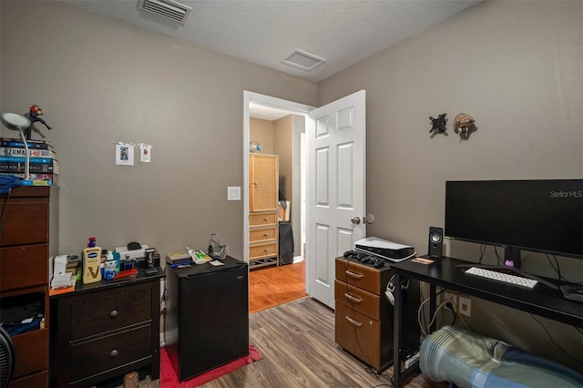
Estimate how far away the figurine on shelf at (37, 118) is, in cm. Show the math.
Edge pixels: (36, 104), (47, 129)
Physical size ≈ 17.1 cm
Apparent size = √((47 − 36)² + (129 − 104)²) = 27 px
Focal length ≈ 270 px
Distance = focal length × physical size ÷ apparent size = 270 × 17.1 ÷ 27 = 171.0 cm
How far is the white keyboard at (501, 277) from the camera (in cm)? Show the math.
Edge pixels: (466, 269), (536, 285)
Physical size ≈ 37.5 cm
Apparent size = √((536 − 466)² + (285 − 269)²) = 72 px
Distance = focal length × physical size ÷ apparent size = 270 × 37.5 ÷ 72 = 140.6 cm
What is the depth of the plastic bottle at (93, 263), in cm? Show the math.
Edge pixels: (91, 237), (91, 283)
Physical size ≈ 28.5 cm
Apparent size = 283 − 237 = 46 px
Distance = focal length × physical size ÷ apparent size = 270 × 28.5 ÷ 46 = 167.3 cm
